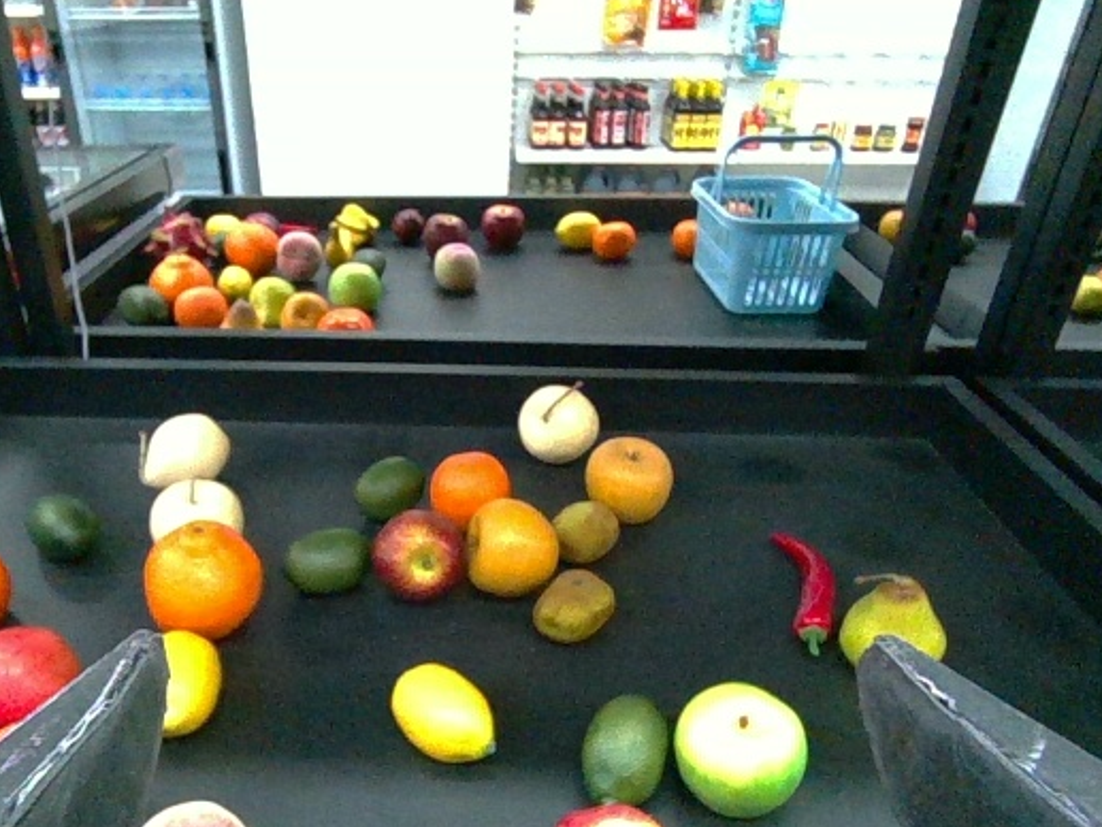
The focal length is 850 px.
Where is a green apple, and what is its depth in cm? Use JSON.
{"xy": [736, 749], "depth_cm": 54.9}
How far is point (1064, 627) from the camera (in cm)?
73.1
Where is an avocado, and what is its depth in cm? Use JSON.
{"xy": [627, 749], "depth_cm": 56.8}
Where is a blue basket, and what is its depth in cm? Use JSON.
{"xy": [776, 241], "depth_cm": 130.9}
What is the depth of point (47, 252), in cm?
100.6
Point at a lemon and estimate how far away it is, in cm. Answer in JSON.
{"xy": [442, 712], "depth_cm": 60.2}
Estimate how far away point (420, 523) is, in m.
0.762
